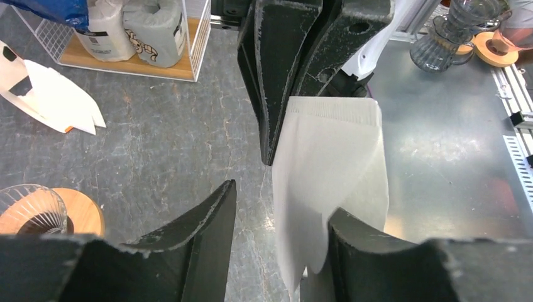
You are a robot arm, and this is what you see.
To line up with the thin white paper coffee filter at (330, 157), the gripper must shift right.
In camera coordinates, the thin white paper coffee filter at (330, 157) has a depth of 10.9 centimeters.
